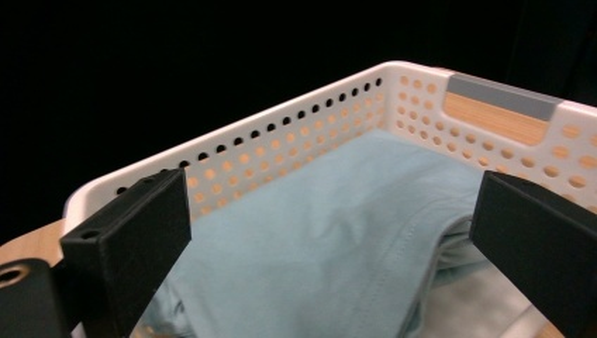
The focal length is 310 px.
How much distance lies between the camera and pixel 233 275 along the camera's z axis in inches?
7.31

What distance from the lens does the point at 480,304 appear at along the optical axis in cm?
18.4

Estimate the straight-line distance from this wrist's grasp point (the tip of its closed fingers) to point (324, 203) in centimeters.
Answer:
10.9

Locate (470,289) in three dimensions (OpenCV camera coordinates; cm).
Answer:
(11.0, 7.7, 19.3)

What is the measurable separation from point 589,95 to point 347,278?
153.8cm

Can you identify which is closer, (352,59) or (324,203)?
(324,203)

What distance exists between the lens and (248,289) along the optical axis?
0.17 metres

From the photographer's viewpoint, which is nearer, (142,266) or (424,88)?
(142,266)

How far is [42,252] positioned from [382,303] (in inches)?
12.08

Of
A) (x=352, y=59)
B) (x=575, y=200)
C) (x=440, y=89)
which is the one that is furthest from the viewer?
(x=352, y=59)

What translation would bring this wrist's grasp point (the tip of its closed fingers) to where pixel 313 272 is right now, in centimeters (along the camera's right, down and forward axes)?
(0.0, 5.2, 6.0)

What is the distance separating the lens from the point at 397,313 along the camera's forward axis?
118 mm

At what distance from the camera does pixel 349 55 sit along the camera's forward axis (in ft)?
3.60

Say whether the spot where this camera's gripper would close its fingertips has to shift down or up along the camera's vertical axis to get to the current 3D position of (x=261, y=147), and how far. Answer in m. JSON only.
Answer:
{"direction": "up", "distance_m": 0.025}

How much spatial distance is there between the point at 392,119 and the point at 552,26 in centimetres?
117.4

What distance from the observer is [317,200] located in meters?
0.22

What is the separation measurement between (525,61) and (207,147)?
136.9cm

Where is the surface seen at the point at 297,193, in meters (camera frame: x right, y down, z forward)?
(0.000, 0.019, 0.236)

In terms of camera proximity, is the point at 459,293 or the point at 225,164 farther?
the point at 225,164

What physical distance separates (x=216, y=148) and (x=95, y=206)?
0.09 m

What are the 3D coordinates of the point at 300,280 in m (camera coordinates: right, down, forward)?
(0.001, 0.063, 0.172)

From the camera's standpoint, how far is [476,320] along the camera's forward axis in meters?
0.18

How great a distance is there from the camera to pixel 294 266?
0.18 metres

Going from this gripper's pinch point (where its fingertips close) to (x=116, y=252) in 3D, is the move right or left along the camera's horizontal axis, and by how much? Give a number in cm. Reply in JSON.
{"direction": "left", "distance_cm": 4.2}

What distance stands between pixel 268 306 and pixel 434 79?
227 millimetres

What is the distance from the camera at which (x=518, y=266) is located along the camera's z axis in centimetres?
7.4

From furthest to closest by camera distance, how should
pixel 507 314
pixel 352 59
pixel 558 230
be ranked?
pixel 352 59, pixel 507 314, pixel 558 230
